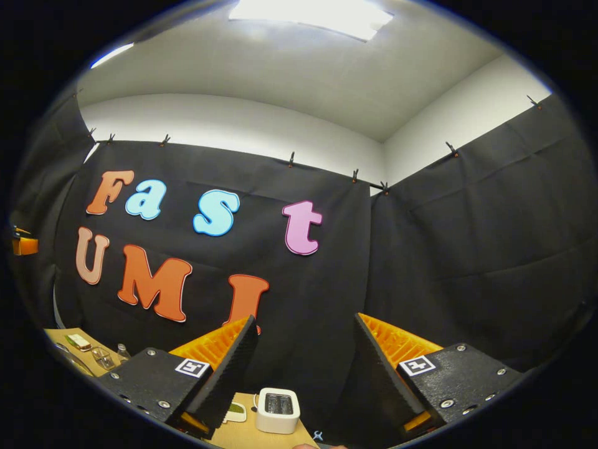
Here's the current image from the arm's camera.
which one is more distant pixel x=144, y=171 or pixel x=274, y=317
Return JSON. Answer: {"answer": "pixel x=144, y=171"}
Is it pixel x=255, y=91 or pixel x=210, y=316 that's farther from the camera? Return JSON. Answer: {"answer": "pixel x=255, y=91"}
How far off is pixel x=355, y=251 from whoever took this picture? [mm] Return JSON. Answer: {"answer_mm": 848}
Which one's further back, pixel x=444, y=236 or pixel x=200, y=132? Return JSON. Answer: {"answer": "pixel x=200, y=132"}
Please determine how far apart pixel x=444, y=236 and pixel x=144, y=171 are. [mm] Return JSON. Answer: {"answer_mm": 1431}
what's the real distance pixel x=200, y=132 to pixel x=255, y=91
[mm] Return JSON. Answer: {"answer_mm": 700}
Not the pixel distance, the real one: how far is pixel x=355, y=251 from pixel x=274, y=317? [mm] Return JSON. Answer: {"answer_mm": 468}
